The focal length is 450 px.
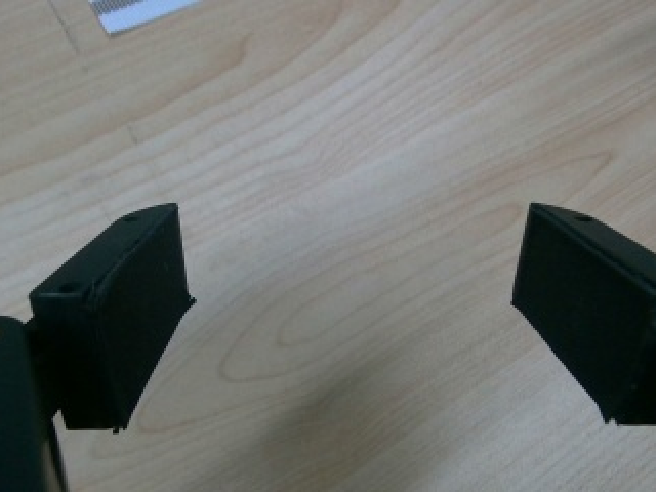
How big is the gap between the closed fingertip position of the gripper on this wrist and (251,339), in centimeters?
6.5

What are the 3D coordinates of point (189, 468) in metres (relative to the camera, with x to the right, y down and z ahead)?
(-0.043, 0.069, 0.137)

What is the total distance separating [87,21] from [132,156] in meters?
0.08

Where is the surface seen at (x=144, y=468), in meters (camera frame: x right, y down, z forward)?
(-0.057, 0.069, 0.137)

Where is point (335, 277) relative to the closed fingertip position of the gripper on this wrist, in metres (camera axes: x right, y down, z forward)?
(-0.002, 0.016, 0.053)

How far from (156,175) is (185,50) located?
6.5cm

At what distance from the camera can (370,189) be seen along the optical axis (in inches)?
6.87

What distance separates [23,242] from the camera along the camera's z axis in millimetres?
163

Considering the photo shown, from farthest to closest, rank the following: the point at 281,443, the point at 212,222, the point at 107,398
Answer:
the point at 212,222, the point at 281,443, the point at 107,398

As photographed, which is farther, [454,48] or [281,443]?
[454,48]

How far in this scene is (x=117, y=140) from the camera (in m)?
0.18

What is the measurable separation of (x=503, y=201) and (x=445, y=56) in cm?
7.5

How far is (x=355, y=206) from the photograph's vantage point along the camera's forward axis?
0.17m

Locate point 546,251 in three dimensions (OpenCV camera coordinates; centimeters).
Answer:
(4.6, 0.1, 9.3)

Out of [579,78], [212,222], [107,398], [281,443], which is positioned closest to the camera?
[107,398]

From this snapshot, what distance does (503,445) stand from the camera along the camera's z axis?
14.1 centimetres

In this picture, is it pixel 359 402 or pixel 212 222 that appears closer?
pixel 359 402

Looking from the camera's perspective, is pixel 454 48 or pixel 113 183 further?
pixel 454 48

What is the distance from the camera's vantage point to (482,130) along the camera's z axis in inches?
7.32

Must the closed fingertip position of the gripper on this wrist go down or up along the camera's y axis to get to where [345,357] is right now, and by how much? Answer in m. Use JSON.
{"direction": "down", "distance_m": 0.042}

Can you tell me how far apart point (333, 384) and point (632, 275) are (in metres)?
0.10

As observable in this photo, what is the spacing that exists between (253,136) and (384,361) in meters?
0.10

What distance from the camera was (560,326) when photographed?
0.296 feet

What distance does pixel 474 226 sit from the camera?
17.0cm

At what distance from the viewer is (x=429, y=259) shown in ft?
0.54

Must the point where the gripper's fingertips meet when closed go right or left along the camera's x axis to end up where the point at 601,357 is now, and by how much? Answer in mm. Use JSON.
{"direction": "right", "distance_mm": 46}

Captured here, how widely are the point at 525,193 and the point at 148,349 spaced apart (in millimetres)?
150
